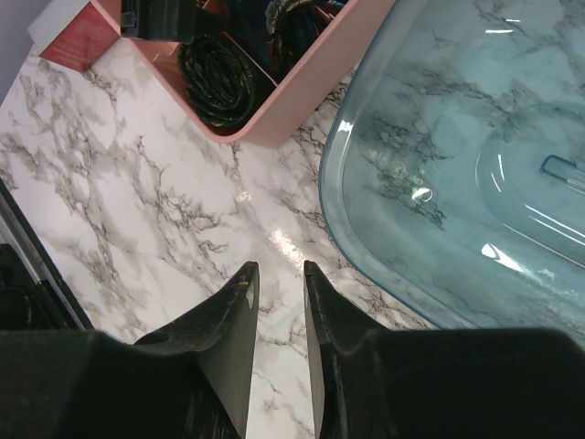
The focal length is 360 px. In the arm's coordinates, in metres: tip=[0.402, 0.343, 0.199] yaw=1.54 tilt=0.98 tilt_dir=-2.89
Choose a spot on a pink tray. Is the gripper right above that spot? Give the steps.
Pink tray: pixel (345, 38)
Where the gripper would land: (342, 257)
Gap right in the picture ≈ 0.003 m
Gap up in the picture ≈ 0.158 m
Picture right, in the arm's axes = (cos(yaw), sin(yaw)) = (cos(1.54), sin(1.54)) = (0.031, 1.000)
Picture up, in the arm's axes = (-sin(yaw), cos(yaw)) = (-1.000, 0.031)
Move = gap right × picture right + gap up × picture up = 0.003 × (0.031, 1.000) + 0.158 × (-1.000, 0.031) = (-0.158, 0.008) m
Goal = tip + move = (0.402, 0.343) + (-0.158, 0.008) = (0.244, 0.351) m
Length of the move = √((-0.158)² + 0.008²) = 0.158 m
Lined up (within 0.02 m)? 0.158 ≥ 0.02, so no
